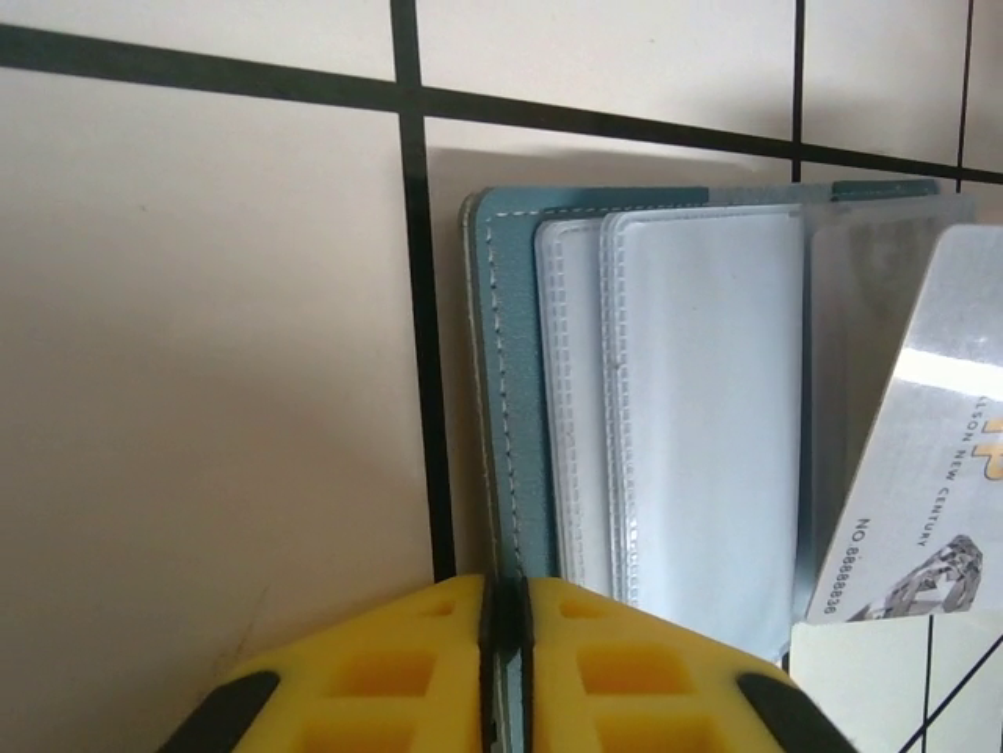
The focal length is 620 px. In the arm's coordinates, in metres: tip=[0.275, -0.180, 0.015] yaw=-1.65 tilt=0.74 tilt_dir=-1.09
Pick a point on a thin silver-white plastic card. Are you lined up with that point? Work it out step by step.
Thin silver-white plastic card: pixel (906, 471)
Where the gripper would land if it went straight down: (479, 589)
Gap right in the picture ≈ 0.073 m
Gap up in the picture ≈ 0.015 m
Picture right, in the arm's axes = (cos(yaw), sin(yaw)) = (cos(-1.65), sin(-1.65)) = (-0.079, -0.997)
Picture up, in the arm's axes = (-sin(yaw), cos(yaw)) = (0.997, -0.079)
Move = gap right · picture right + gap up · picture up = 0.073 · (-0.079, -0.997) + 0.015 · (0.997, -0.079) = (0.009, -0.074) m
Goal = tip + move = (0.275, -0.180) + (0.009, -0.074) = (0.284, -0.254) m
Distance to move = √(0.009² + (-0.074)²) = 0.075 m
Lined up (within 0.02 m)? 0.075 ≥ 0.02, so no
